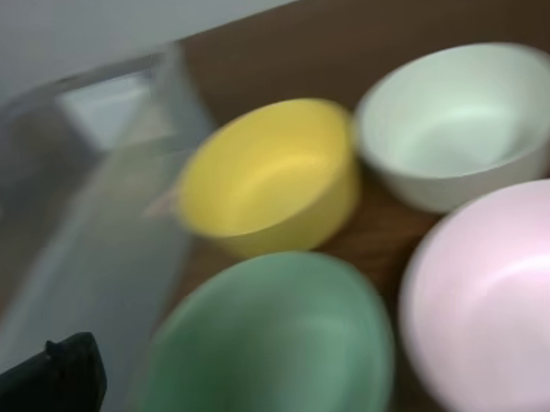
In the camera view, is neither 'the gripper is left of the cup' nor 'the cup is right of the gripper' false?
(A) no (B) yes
(B) yes
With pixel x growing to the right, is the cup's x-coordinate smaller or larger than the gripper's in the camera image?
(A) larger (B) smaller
(A) larger
